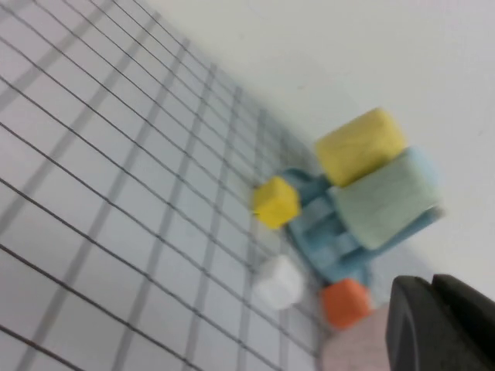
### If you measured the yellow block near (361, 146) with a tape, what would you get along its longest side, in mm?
around 89 millimetres

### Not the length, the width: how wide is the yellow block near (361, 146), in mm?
About 62 millimetres.

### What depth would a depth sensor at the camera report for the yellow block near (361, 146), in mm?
Somewhere near 503 millimetres.

